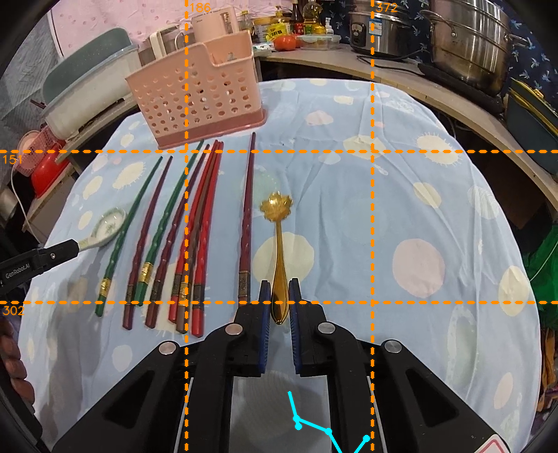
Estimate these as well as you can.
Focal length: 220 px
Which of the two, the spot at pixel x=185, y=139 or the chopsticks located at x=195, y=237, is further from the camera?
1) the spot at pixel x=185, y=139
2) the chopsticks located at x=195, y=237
1) the spot at pixel x=185, y=139
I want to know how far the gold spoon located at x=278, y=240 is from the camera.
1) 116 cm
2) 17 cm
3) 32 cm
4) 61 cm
2) 17 cm
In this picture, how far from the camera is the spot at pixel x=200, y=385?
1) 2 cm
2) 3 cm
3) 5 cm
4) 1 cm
3) 5 cm
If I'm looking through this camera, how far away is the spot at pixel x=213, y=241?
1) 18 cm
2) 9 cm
1) 18 cm
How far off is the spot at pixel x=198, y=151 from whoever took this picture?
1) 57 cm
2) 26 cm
2) 26 cm
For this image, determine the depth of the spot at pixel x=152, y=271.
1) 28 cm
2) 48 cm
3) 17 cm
3) 17 cm
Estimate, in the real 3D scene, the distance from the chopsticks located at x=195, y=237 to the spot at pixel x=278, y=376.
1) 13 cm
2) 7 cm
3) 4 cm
1) 13 cm
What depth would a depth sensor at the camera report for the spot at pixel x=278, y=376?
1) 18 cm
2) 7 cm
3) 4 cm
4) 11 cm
4) 11 cm
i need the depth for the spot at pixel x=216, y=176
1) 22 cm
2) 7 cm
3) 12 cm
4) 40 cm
1) 22 cm
